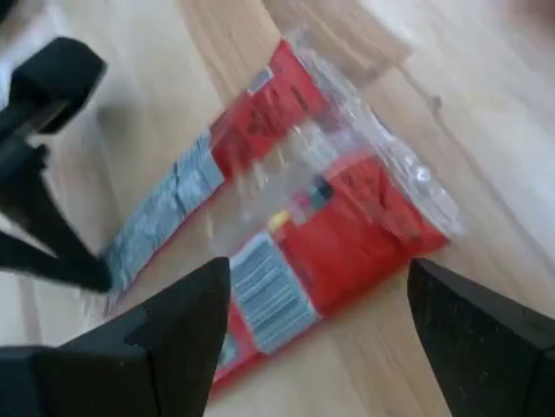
**Is the bag seen at 294,220 less than 0.02 m from where the fingers end? Answer yes or no.**
no

